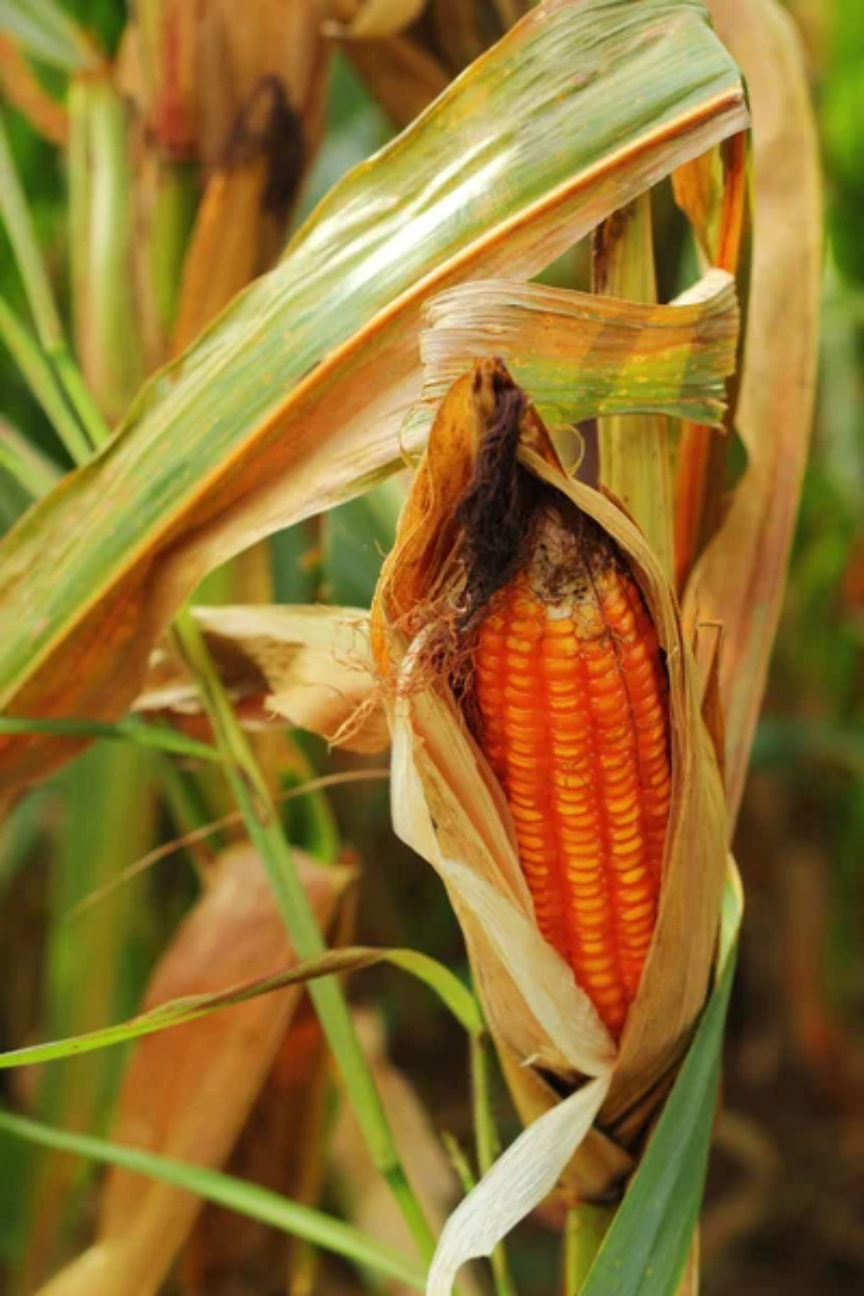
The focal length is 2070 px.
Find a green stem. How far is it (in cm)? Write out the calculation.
Location: (299, 923)
Opposite edges: (182, 618), (428, 1253)
Span in the image = sqrt((428 - 182)^2 + (1253 - 618)^2) = 681 px
True span: about 23.3 cm
Depth = focal length * true span / span in the image = 2070 * 23.3 / 681 = 70.8 cm
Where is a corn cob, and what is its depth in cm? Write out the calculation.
Location: (579, 750)
Opposite edges: (549, 504), (614, 1031)
Span in the image = sqrt((614 - 549)^2 + (1031 - 504)^2) = 531 px
True span: about 14.8 cm
Depth = focal length * true span / span in the image = 2070 * 14.8 / 531 = 57.7 cm
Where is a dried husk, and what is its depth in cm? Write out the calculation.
Location: (489, 854)
Opposite edges: (463, 381), (612, 1178)
Span in the image = sqrt((612 - 463)^2 + (1178 - 381)^2) = 811 px
True span: about 23.3 cm
Depth = focal length * true span / span in the image = 2070 * 23.3 / 811 = 59.5 cm
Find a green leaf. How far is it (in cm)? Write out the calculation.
Location: (590, 348)
Opposite edges: (422, 340), (733, 353)
Span in the image = sqrt((733 - 422)^2 + (353 - 340)^2) = 311 px
True span: about 8.8 cm
Depth = focal length * true span / span in the image = 2070 * 8.8 / 311 = 58.6 cm
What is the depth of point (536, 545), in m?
0.548
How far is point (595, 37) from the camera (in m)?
0.611
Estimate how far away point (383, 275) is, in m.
0.641
